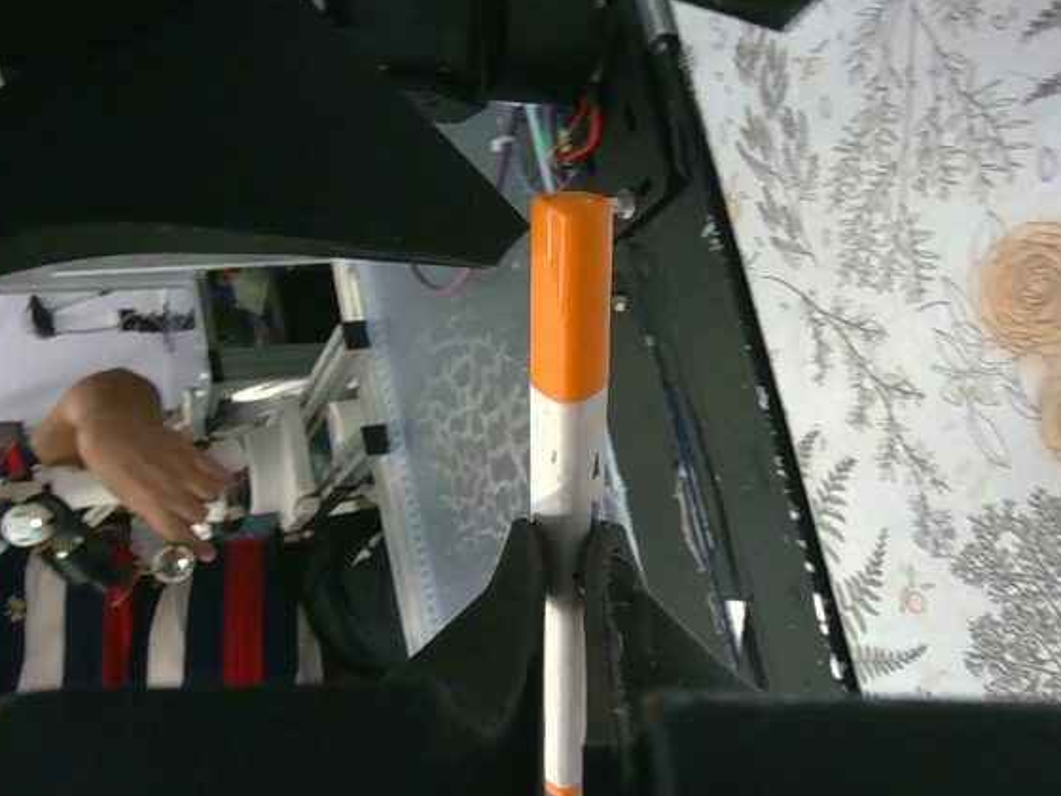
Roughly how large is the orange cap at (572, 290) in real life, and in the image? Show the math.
Real span ≈ 3.2 cm
Opposite edges: (572, 192), (572, 402)
Span in pixels = 402 - 192 = 210 px
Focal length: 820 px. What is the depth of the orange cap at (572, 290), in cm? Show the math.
Distance = focal length × real span / span in pixels = 820 × 3.2 / 210 = 12.5 cm
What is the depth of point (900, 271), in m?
0.28
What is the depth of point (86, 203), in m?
0.13
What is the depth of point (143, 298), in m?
2.93
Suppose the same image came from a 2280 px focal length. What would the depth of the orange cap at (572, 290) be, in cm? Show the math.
Distance = focal length × real span / span in pixels = 2280 × 3.2 / 210 = 34.7 cm
